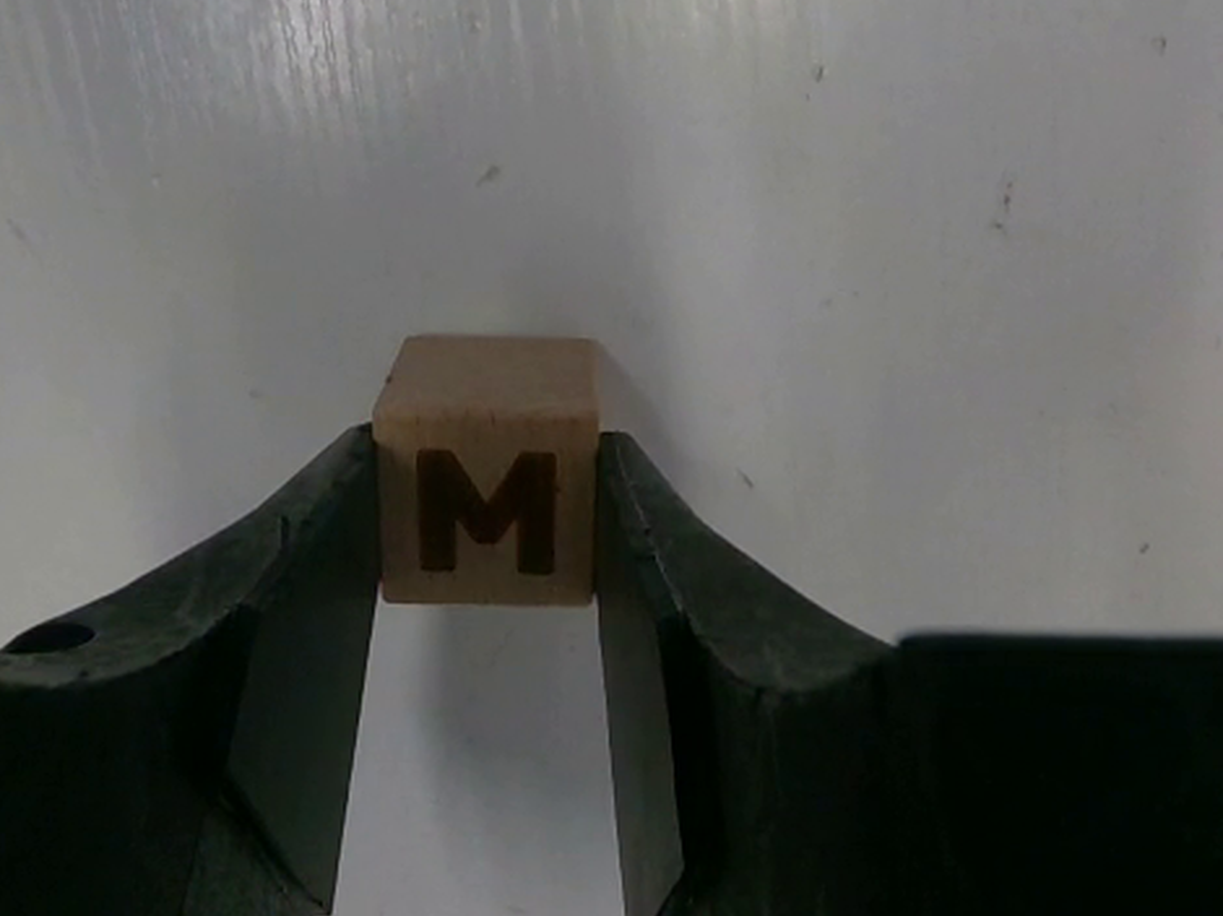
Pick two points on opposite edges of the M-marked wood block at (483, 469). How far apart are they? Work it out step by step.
Real size: about 2.7 cm
Edge pixels: (380, 468), (593, 472)
Size in pixels = sqrt((593 - 380)^2 + (472 - 468)^2) = 213 px
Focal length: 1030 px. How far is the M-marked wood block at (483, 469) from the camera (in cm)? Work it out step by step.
Distance = focal length * real size / size in pixels = 1030 * 2.7 / 213 = 13.1 cm
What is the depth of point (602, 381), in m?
0.162
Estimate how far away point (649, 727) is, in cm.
7.8
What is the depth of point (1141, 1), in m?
0.144
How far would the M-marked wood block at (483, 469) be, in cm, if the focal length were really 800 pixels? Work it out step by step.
Distance = focal length * real size / size in pixels = 800 * 2.7 / 213 = 10.1 cm
